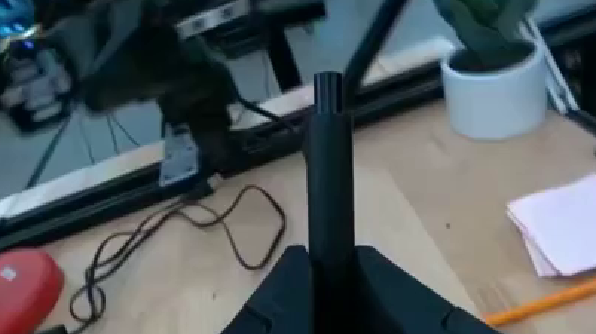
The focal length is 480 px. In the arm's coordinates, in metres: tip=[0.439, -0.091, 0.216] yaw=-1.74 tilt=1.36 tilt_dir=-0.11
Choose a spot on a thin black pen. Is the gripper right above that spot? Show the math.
Thin black pen: pixel (327, 190)
Spot straight below the gripper: (332, 264)
Offset right in the image ≈ 0.004 m
Offset up in the image ≈ 0.001 m
Image right, in the arm's axes = (cos(yaw), sin(yaw)) = (cos(-1.74), sin(-1.74)) = (-0.168, -0.986)
Image up, in the arm's axes = (-sin(yaw), cos(yaw)) = (0.986, -0.168)
Move = offset right × image right + offset up × image up = 0.004 × (-0.168, -0.986) + 0.001 × (0.986, -0.168) = (0.000, -0.004) m
Goal = tip + move = (0.439, -0.091) + (0.000, -0.004) = (0.439, -0.095) m
Distance to move = √(0.000² + (-0.004)²) = 0.004 m
Lined up (within 0.02 m)? 0.004 < 0.02, so yes
